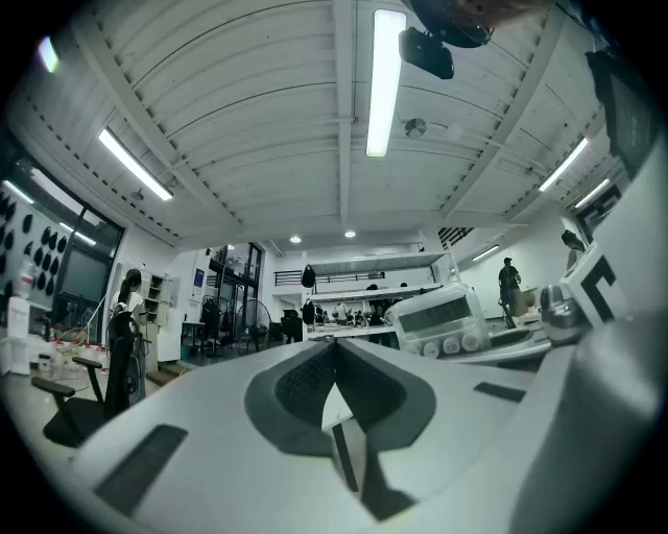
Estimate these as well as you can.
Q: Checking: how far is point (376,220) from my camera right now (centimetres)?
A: That's 267 cm.
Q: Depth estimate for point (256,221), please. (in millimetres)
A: The depth is 2638 mm.
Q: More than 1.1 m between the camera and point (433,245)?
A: Yes
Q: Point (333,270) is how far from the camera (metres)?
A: Looks like 2.25 m.
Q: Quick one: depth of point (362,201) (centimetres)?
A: The depth is 239 cm.
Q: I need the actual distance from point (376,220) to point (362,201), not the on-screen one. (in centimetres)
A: Estimated: 46 cm.
